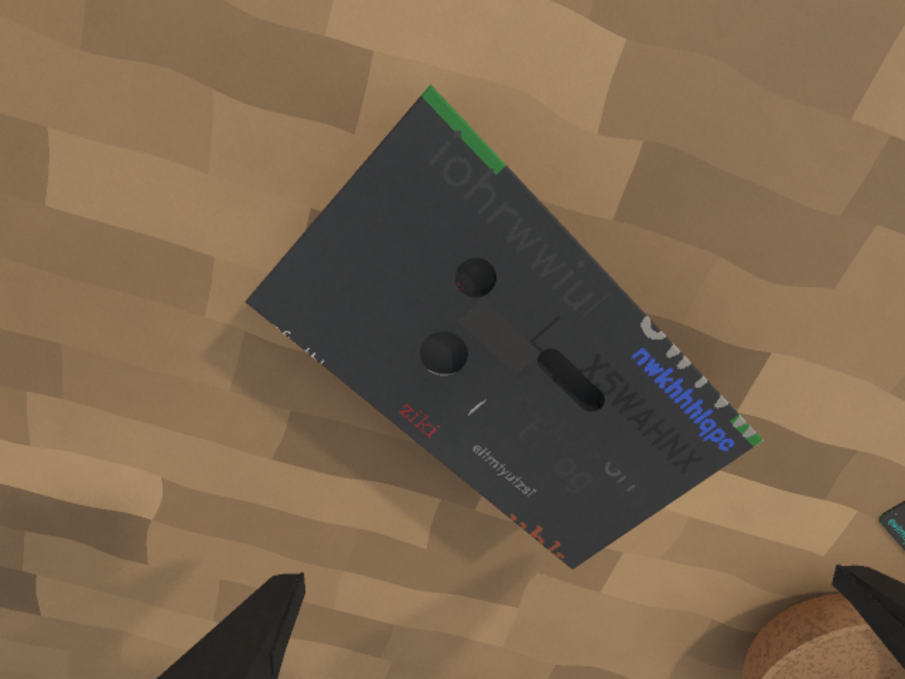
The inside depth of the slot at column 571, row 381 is 0.5 cm.
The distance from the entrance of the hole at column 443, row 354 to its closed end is 0.4 cm.
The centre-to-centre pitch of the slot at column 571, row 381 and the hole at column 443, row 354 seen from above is 3.0 cm.
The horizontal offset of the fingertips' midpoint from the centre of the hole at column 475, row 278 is 5.5 cm.
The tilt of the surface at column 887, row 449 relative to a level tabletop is 0 deg.
